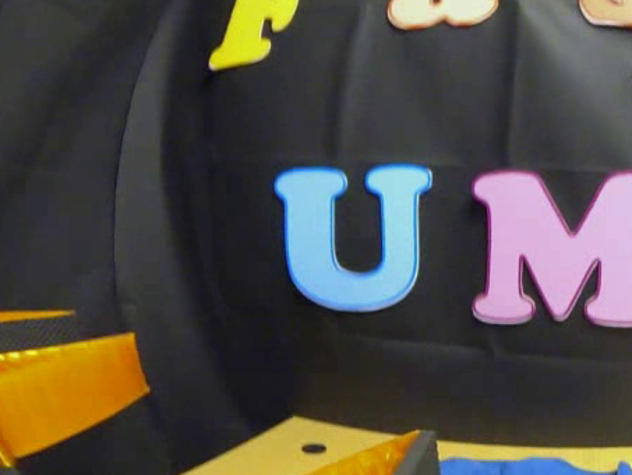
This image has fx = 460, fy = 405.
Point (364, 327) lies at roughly 88.0 cm from the camera.
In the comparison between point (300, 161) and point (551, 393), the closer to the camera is point (551, 393).
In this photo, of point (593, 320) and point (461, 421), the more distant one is point (461, 421).
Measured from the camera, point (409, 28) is 82.9 cm away.
